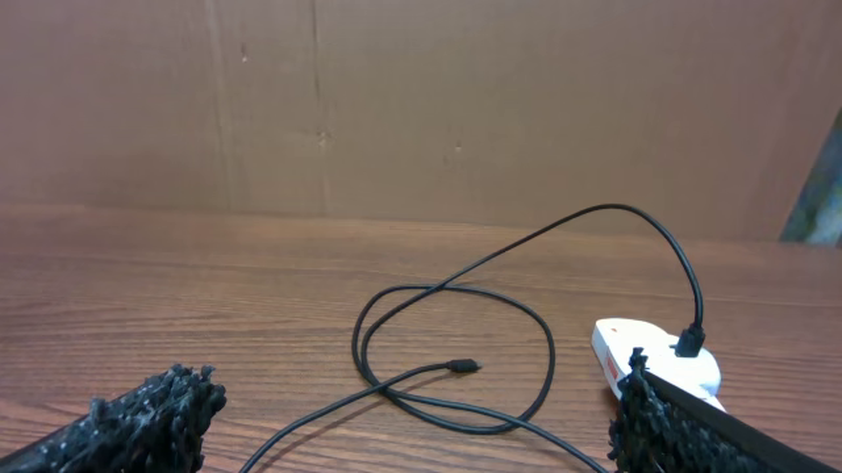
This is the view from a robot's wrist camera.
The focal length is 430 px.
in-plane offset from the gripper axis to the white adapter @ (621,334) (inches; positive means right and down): [6.8, 6.1]
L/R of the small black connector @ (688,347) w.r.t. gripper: right
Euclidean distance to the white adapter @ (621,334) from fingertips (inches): 12.7
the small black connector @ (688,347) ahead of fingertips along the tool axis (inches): 6.4
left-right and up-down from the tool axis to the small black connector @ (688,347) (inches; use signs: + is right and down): [7.3, 4.7]
